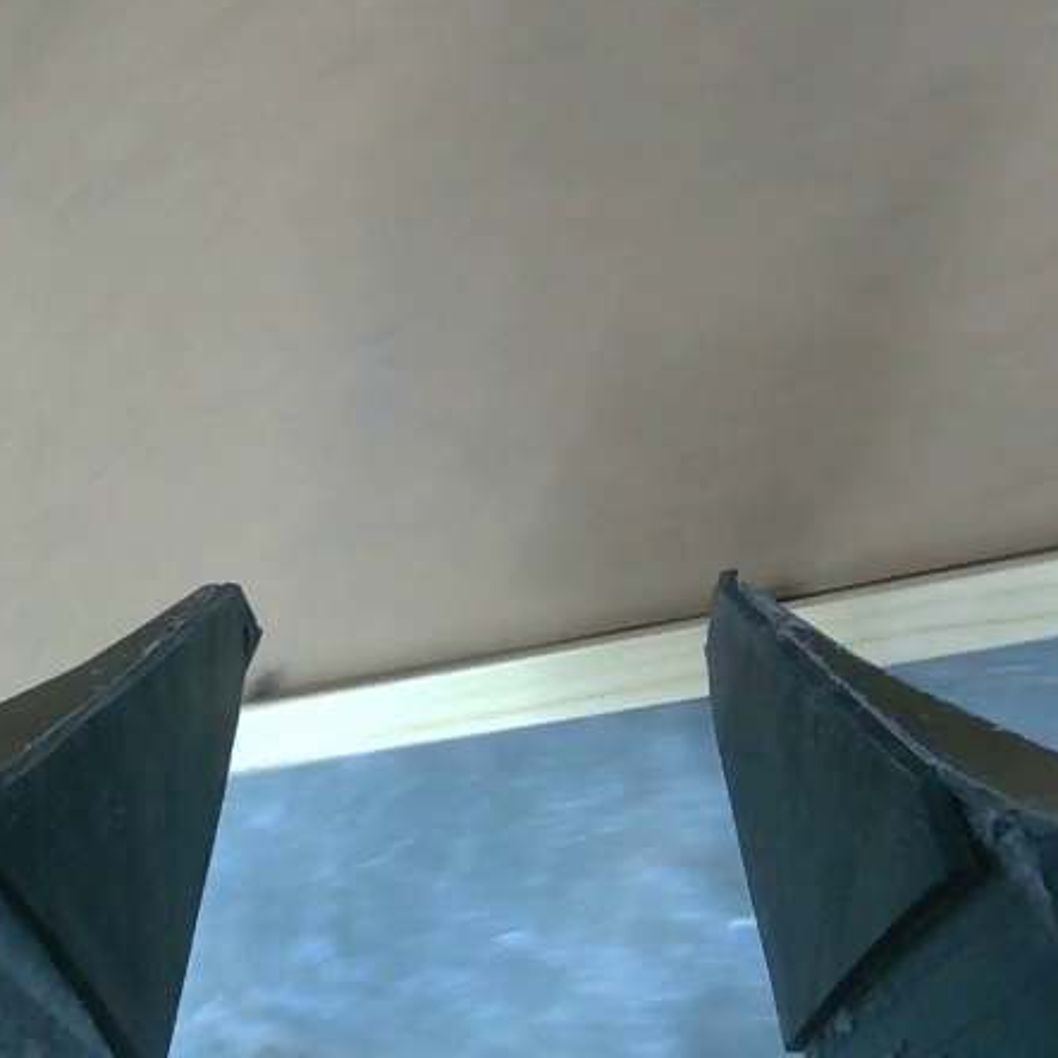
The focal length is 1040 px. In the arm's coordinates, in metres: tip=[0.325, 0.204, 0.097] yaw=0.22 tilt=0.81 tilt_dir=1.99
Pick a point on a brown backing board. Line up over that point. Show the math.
Brown backing board: at (435, 268)
Spot straight below the gripper: (554, 527)
Gap right in the image ≈ -0.027 m
Gap up in the image ≈ 0.057 m
Image right, in the arm's axes = (cos(yaw), sin(yaw)) = (cos(0.22), sin(0.22)) = (0.976, 0.218)
Image up, in the arm's axes = (-sin(yaw), cos(yaw)) = (-0.218, 0.976)
Move = gap right × image right + gap up × image up = -0.027 × (0.976, 0.218) + 0.057 × (-0.218, 0.976) = (-0.039, 0.050) m
Target = tip + move = (0.325, 0.204) + (-0.039, 0.050) = (0.286, 0.254) m
Distance to move = √((-0.039)² + 0.050²) = 0.063 m
Lined up already (within 0.02 m)? 0.063 ≥ 0.02, so no
